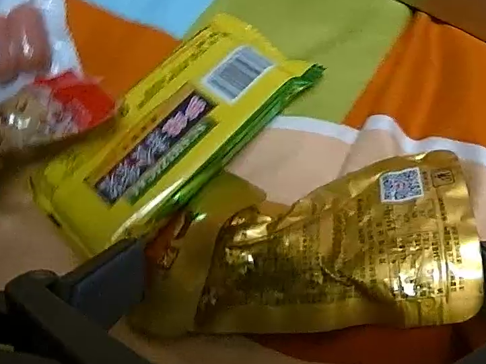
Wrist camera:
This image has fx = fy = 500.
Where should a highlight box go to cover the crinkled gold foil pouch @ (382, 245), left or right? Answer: right
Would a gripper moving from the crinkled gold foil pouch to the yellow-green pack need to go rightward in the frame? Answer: no
